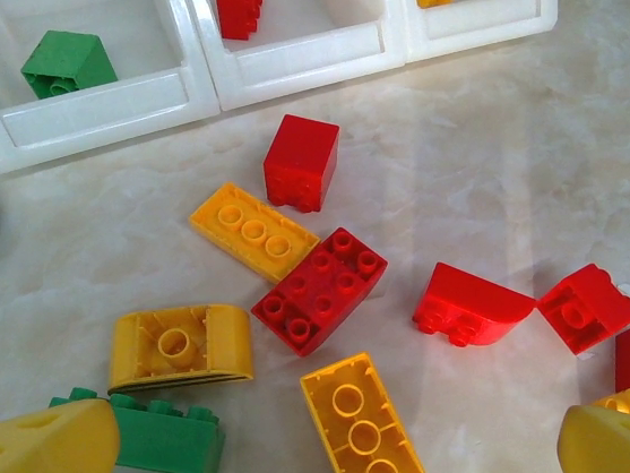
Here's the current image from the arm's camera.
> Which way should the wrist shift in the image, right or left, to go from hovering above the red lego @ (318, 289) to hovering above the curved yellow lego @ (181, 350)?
Left.
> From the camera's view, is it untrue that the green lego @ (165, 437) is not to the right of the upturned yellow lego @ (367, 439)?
No.
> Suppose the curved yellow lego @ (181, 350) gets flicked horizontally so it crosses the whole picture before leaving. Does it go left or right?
Right.
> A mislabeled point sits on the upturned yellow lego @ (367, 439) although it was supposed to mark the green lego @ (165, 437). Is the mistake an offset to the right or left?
Right.
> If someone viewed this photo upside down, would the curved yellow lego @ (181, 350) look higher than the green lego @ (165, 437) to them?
No.
